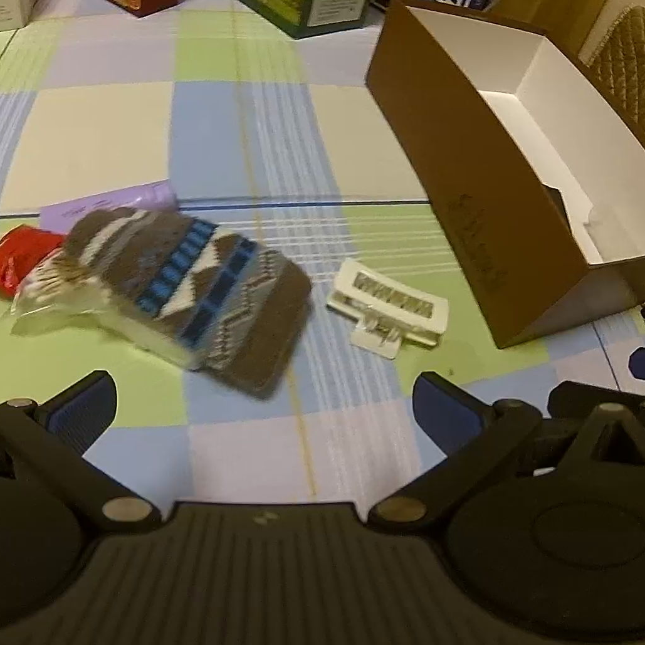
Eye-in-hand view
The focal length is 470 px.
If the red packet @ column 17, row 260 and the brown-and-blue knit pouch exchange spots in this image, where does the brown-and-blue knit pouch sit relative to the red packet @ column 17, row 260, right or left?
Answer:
left
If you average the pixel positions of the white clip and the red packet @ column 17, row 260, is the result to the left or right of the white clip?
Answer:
left
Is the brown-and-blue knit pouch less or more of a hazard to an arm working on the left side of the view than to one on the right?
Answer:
more
